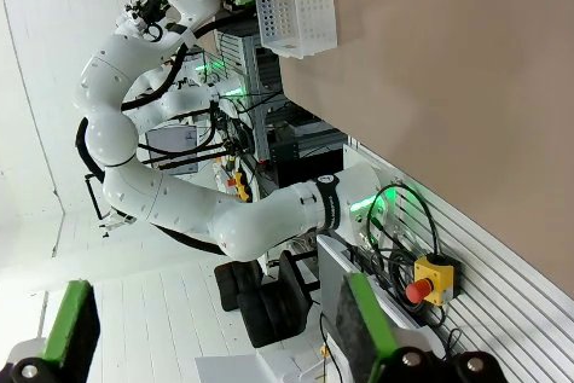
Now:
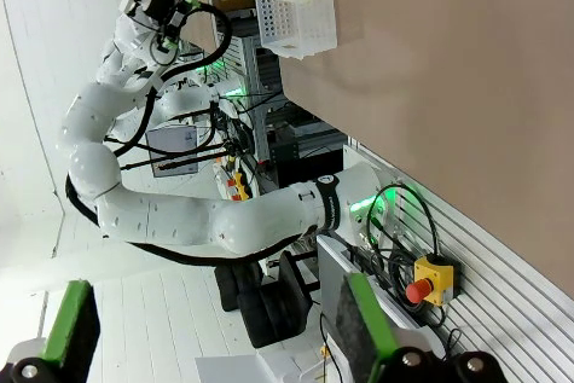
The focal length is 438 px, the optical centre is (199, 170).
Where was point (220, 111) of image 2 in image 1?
[220, 111]
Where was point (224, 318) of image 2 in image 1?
[224, 318]
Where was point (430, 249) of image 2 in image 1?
[430, 249]
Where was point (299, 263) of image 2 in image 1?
[298, 263]
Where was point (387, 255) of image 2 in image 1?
[387, 255]
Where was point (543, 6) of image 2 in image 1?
[543, 5]
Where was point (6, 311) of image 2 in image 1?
[6, 310]
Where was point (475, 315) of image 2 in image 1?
[475, 315]
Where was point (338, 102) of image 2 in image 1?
[338, 101]
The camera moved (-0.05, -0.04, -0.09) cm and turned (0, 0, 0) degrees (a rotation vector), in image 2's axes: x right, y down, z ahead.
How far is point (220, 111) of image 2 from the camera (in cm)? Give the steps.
Same point in image 1: (220, 111)
Lens distortion: small
With the camera's turn undone = (220, 111) rotated by (0, 0, 0) degrees = (220, 111)
Parallax in x = 220 - 220 = 0 px, too small to triangulate
Depth ≈ 218.3 cm
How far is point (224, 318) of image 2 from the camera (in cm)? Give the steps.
Same point in image 1: (224, 318)
Lens distortion: too large to triangulate
Depth ≈ 326.7 cm
